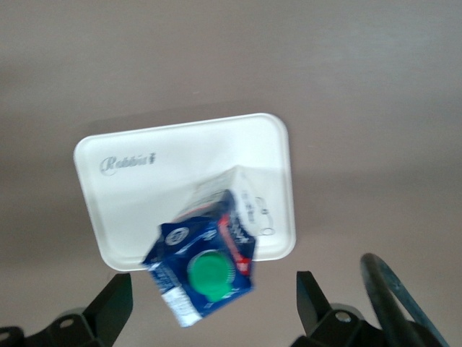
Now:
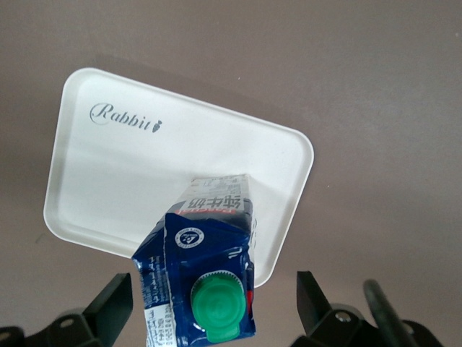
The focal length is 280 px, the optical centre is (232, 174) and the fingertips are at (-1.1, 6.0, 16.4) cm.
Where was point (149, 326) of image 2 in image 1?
[171, 305]
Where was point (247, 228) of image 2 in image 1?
[217, 214]
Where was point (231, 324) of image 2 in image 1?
[224, 286]
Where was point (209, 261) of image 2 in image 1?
[193, 247]
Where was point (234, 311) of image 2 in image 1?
[223, 276]
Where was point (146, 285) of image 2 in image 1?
[157, 278]
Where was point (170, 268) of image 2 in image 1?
[168, 261]
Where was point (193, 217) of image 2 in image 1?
[181, 220]
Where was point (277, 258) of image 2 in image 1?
[294, 223]
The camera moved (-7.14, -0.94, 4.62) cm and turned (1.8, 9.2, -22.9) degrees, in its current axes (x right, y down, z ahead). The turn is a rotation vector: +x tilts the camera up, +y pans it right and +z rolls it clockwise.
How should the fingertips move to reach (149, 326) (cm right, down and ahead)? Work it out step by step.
In image 1: (171, 305)
Lens distortion: small
Corrected for the turn = (171, 305) rotated by (-1.8, -9.2, 22.9) degrees = (69, 278)
Shift in x = 69 - 149 = -80 px
Pixels from centre = 69 - 232 = -163 px
Depth = (focal length × move right - pixels from centre × move ahead) / shift = (280 × (-7.14) - (-163) × 4.62) / (-80) = (-1999.2 - (-753.06)) / (-80) = -1246.14 / (-80) = 15.6 cm
Right of the camera = (x - centre x) × depth / focal length = (149 - 232) × 15.6 / 280 = -4.6 cm
Down from the camera = (y - centre y) × depth / focal length = (326 - 174) × 15.6 / 280 = 8.5 cm
From the fingertips = (right, down, depth) - fingertips = (-4.6, 8.5, 15.6) - (-1.1, 6.0, 16.4) = (-3.5, 2.5, -0.8) cm
Would closing now pinch that exact spot? no
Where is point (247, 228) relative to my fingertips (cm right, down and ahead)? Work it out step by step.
In image 1: (217, 214)
Lens distortion: small
Corrected for the turn = (217, 214) rotated by (-1.8, -9.2, 22.9) degrees = (155, 206)
Shift in x = 155 - 247 = -92 px
Pixels from centre = 155 - 232 = -77 px
Depth = (focal length × move right - pixels from centre × move ahead) / shift = (280 × (-7.14) - (-77) × 4.62) / (-92) = (-1999.2 - (-355.74)) / (-92) = -1643.46 / (-92) = 17.9 cm
Right of the camera = (x - centre x) × depth / focal length = (247 - 232) × 17.9 / 280 = 1.0 cm
Down from the camera = (y - centre y) × depth / focal length = (228 - 174) × 17.9 / 280 = 3.5 cm
From the fingertips = (right, down, depth) - fingertips = (1.0, 3.5, 17.9) - (-1.1, 6.0, 16.4) = (2.1, -2.5, 1.5) cm
Would closing now pinch that exact spot? no
